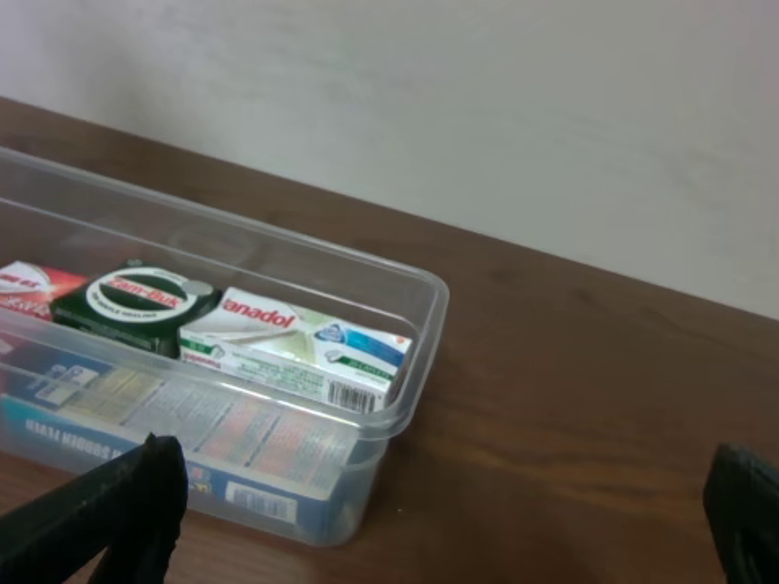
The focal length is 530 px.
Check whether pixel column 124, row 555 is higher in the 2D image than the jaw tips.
No.
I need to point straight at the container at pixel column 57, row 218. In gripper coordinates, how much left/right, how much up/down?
The gripper should go 24.4 centimeters to the left and 2.4 centimeters down.
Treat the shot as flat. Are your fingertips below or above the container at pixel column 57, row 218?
The fingertips appear below the container at pixel column 57, row 218 in the shot.
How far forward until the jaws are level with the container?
Looks like 24.2 centimeters.
